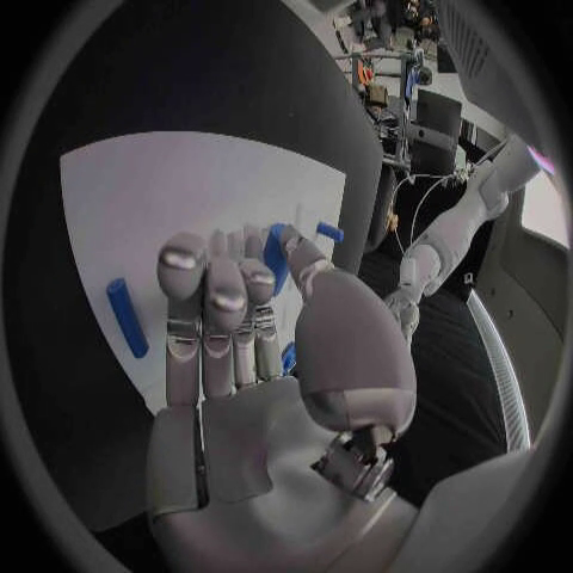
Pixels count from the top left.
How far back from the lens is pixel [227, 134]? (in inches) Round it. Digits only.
4

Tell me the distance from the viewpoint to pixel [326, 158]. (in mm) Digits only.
221

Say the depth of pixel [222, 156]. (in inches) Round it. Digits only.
4

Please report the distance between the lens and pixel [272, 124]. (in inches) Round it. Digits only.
5

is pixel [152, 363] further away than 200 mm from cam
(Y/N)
N

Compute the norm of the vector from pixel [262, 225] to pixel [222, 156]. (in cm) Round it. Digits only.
7

